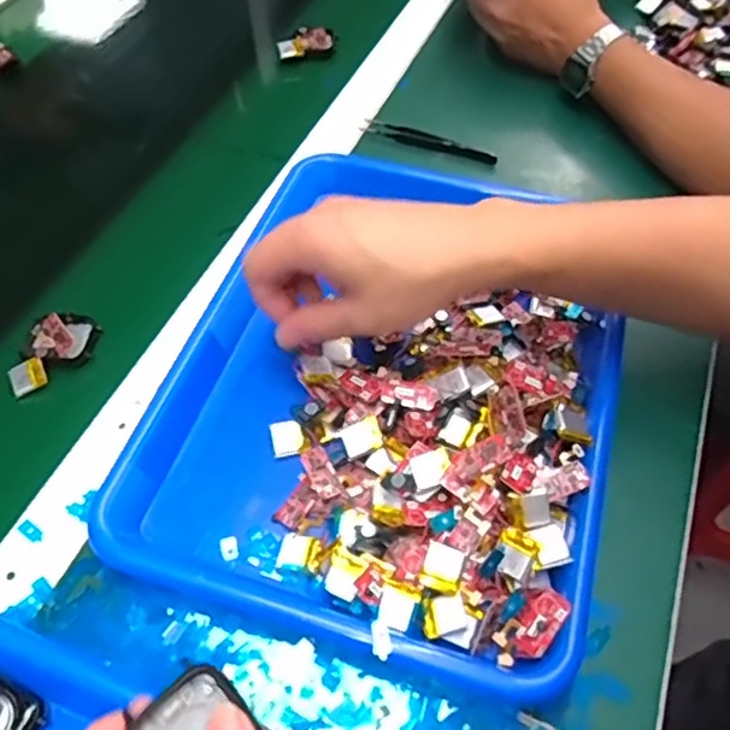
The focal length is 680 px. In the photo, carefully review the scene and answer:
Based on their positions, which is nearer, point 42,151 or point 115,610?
point 115,610

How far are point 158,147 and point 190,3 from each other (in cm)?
77.3

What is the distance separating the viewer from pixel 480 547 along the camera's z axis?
1.103ft

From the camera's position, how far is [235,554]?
14.03 inches

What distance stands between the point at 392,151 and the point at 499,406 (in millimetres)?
276

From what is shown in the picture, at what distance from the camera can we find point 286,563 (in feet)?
1.151

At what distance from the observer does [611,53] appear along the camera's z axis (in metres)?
0.537

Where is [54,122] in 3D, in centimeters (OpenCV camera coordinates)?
(-50.8, -39.7, 111.6)

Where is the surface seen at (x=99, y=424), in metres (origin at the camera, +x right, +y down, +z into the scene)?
(-0.160, 0.036, 0.410)

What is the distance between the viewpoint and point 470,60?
636 mm

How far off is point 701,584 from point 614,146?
31.73 inches

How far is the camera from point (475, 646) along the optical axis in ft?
1.054

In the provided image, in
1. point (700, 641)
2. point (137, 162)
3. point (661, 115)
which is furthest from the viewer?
point (137, 162)

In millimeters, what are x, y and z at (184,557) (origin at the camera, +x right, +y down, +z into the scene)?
(-93, 99, 353)

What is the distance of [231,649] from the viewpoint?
1.098ft

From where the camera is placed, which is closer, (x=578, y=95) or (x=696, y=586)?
(x=578, y=95)

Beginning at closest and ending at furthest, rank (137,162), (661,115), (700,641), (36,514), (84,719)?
(84,719), (36,514), (661,115), (700,641), (137,162)

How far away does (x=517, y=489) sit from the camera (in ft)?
1.103

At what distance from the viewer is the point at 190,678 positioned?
0.232 meters

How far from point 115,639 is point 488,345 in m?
0.255

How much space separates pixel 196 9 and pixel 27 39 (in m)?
0.692

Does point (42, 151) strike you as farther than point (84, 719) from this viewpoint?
Yes

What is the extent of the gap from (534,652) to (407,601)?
2.44 inches
